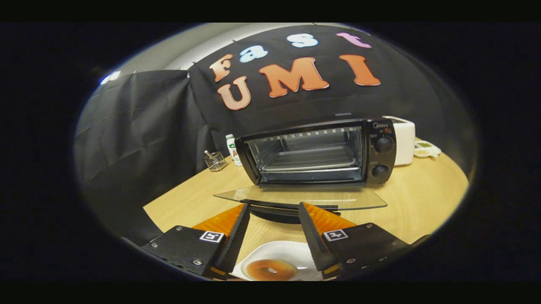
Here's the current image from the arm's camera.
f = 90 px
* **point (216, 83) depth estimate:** 65.0 cm
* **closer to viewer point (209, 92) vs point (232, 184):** point (232, 184)
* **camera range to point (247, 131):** 86.0 cm
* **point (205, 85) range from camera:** 61.5 cm
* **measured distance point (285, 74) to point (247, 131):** 64.5 cm
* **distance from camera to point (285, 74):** 55.0 cm
